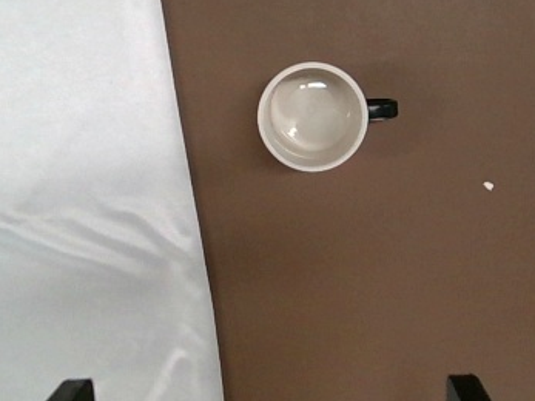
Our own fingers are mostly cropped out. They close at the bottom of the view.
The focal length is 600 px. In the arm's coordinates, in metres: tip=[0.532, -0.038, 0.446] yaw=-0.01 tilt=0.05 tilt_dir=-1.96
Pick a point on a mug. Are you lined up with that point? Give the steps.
Mug: at (316, 113)
Spot straight below the gripper: (303, 170)
Error right in the image: about 0.013 m
Error up in the image: about 0.044 m
Image right, in the arm's axes = (cos(yaw), sin(yaw)) = (cos(-0.01), sin(-0.01)) = (1.000, -0.010)
Image up, in the arm's axes = (-sin(yaw), cos(yaw)) = (0.010, 1.000)
Move = error right * image right + error up * image up = 0.013 * (1.000, -0.010) + 0.044 * (0.010, 1.000) = (0.013, 0.044) m
Target = tip + move = (0.532, -0.038) + (0.013, 0.044) = (0.545, 0.006) m
Distance to move = sqrt(0.013^2 + 0.044^2) = 0.046 m
Lined up (within 0.02 m)? 0.046 >= 0.02, so no
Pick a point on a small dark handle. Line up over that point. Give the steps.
Small dark handle: at (381, 108)
Spot straight below the gripper: (303, 170)
Error right in the image: about 0.075 m
Error up in the image: about 0.050 m
Image right, in the arm's axes = (cos(yaw), sin(yaw)) = (cos(-0.01), sin(-0.01)) = (1.000, -0.010)
Image up, in the arm's axes = (-sin(yaw), cos(yaw)) = (0.010, 1.000)
Move = error right * image right + error up * image up = 0.075 * (1.000, -0.010) + 0.050 * (0.010, 1.000) = (0.075, 0.049) m
Target = tip + move = (0.532, -0.038) + (0.075, 0.049) = (0.607, 0.011) m
Distance to move = sqrt(0.075^2 + 0.049^2) = 0.090 m
Lined up before moving (within 0.02 m)? 0.090 >= 0.02, so no
